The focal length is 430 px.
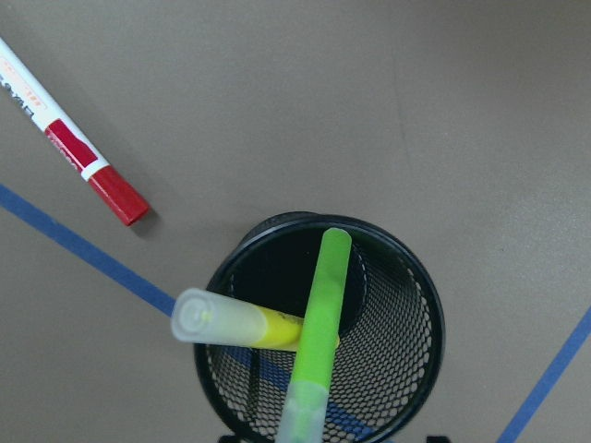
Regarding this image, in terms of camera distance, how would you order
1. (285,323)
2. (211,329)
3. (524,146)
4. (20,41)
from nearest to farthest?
(211,329), (285,323), (20,41), (524,146)

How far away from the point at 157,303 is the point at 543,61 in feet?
0.87

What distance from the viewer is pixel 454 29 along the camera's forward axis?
24.4 centimetres

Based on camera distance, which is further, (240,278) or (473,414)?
(473,414)

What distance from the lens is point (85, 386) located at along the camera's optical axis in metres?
0.24

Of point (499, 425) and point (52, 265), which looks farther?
point (499, 425)

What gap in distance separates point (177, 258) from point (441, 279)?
0.506ft

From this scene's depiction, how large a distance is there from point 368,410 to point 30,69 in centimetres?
24.2

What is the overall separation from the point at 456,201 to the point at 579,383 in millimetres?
139

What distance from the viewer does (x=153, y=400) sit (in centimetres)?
24.4

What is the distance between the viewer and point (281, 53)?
23.8 centimetres

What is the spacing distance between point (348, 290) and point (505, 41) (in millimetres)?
171

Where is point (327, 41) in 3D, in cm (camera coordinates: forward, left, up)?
(23.9, -1.8, 10.0)

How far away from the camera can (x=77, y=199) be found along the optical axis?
235 mm

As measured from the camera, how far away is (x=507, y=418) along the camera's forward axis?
0.26 meters

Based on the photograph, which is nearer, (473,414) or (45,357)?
(45,357)

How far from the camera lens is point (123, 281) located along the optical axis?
23.9 cm

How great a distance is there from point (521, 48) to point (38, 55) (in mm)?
271

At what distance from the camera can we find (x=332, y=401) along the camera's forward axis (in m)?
0.20

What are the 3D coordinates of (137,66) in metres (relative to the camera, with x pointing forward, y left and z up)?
(0.232, 0.087, 0.084)

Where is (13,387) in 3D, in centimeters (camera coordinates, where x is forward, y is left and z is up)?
(23.8, 15.8, -9.4)

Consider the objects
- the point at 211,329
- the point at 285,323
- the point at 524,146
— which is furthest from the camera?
the point at 524,146

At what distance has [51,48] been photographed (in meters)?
0.23
